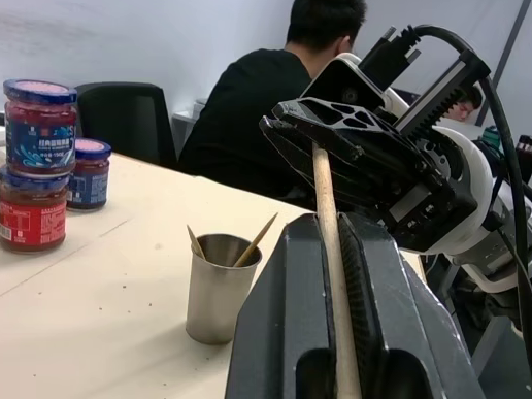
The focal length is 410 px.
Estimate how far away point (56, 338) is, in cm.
34.8
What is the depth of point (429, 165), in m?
0.183
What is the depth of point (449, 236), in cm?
19.9
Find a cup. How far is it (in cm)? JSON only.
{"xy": [221, 286], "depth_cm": 36.5}
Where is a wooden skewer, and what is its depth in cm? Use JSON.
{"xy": [348, 394], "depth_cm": 6.5}
